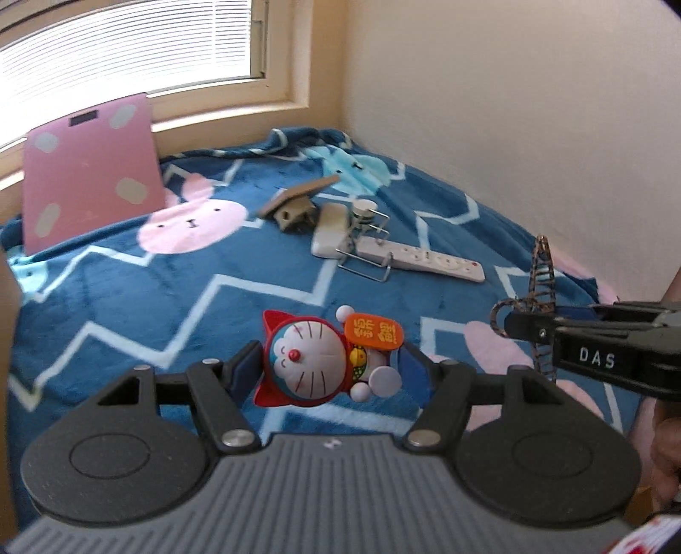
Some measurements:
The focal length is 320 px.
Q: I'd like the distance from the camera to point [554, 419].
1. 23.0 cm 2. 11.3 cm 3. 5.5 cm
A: 3. 5.5 cm
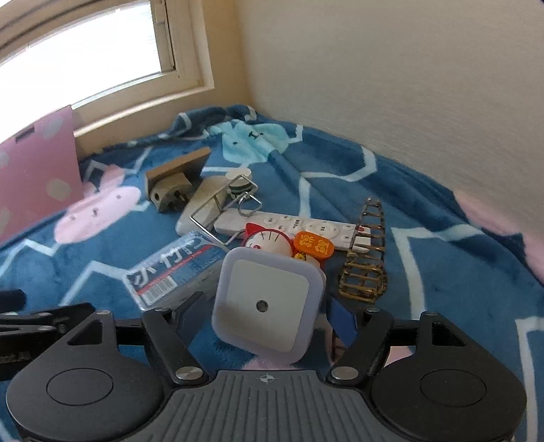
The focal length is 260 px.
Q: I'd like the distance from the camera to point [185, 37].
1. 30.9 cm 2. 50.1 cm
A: 2. 50.1 cm
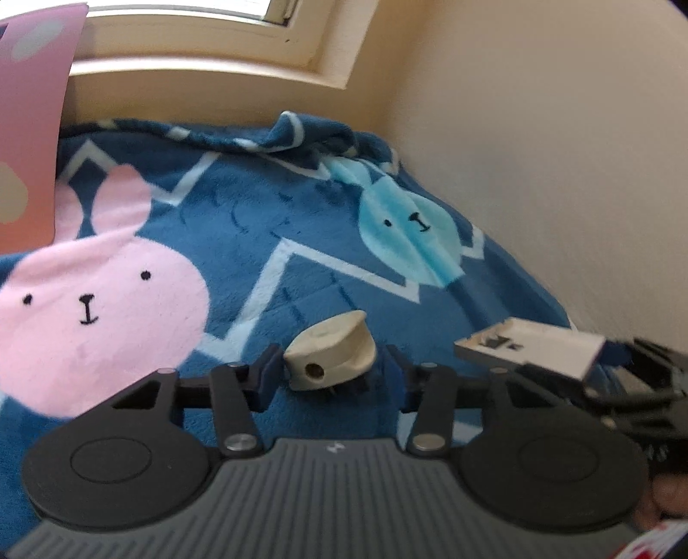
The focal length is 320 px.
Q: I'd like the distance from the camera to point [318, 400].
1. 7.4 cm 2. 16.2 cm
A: 2. 16.2 cm
